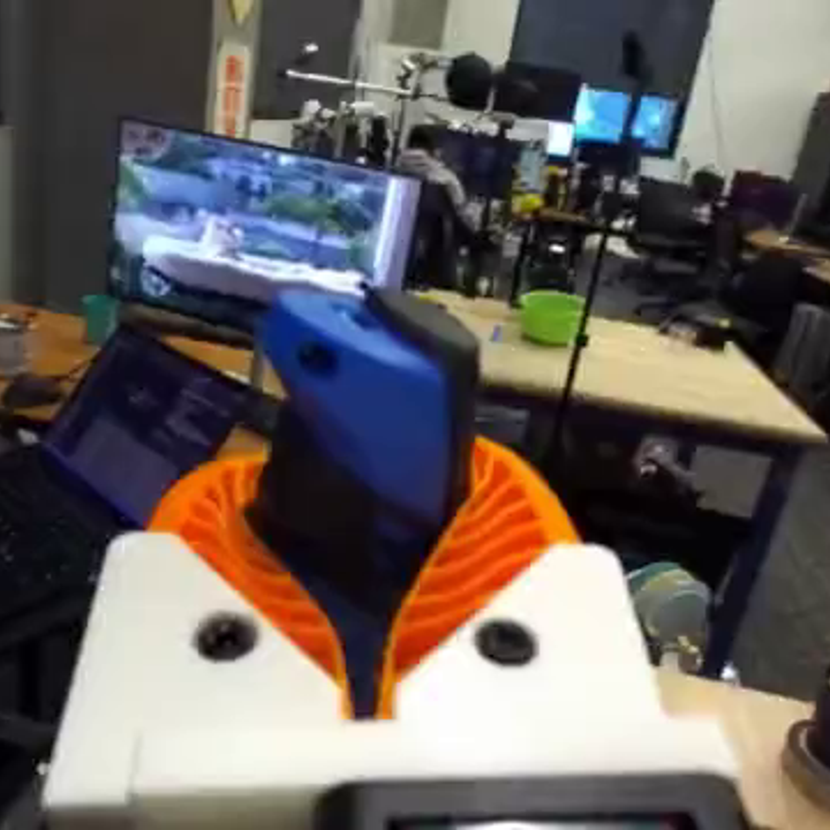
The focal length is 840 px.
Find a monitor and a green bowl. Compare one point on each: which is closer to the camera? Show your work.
Monitor: at (247, 220), depth: about 163.0 cm
Green bowl: at (549, 307), depth: about 264.8 cm
Compare the depths: 163.0 < 264.8
Closer to the camera: monitor
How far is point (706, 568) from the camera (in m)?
2.160
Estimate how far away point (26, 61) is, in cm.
332.9
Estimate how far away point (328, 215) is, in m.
1.559
